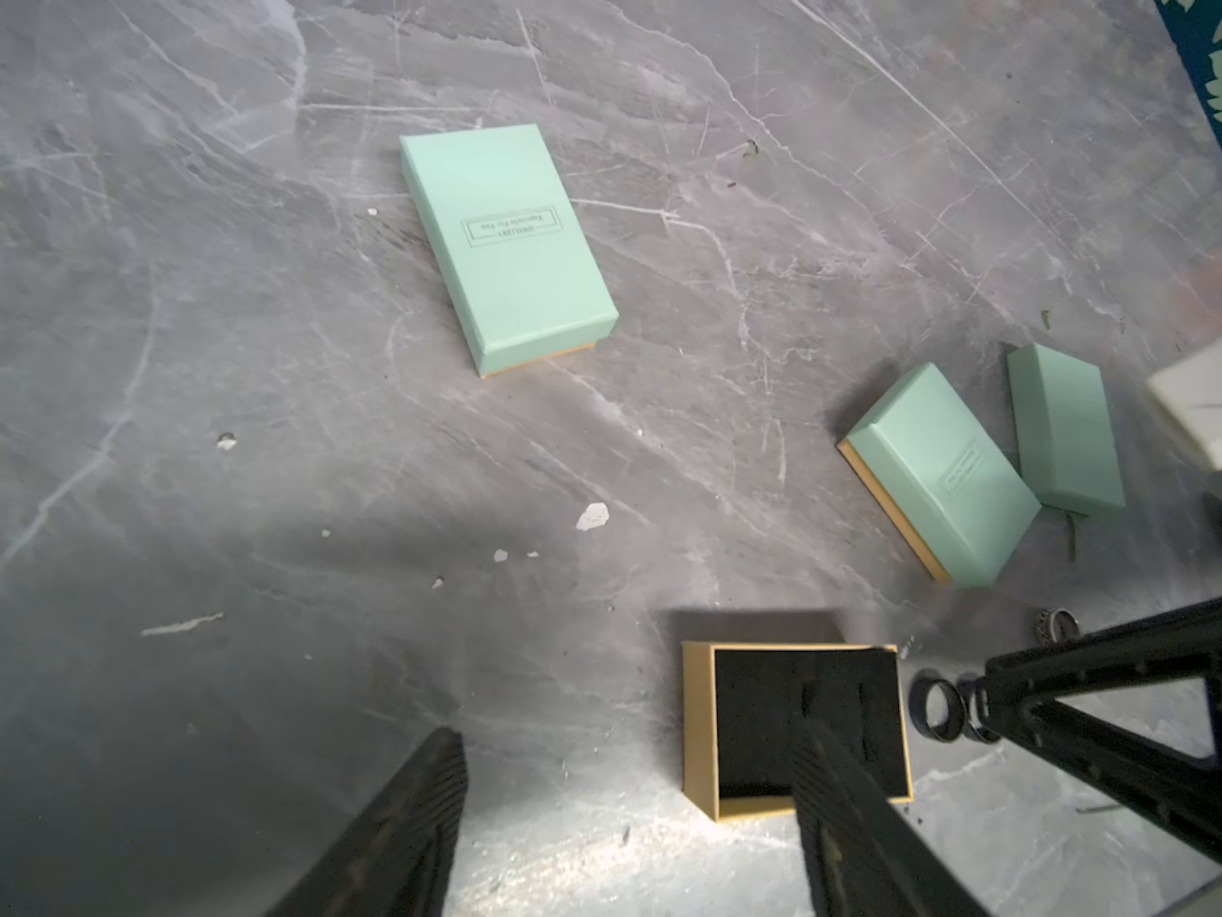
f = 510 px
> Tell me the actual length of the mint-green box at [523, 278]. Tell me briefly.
Roughly 8.0 cm.
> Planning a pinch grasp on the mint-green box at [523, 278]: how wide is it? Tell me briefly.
Around 5.0 cm across.
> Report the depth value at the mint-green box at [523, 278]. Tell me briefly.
Somewhere near 17.6 cm.
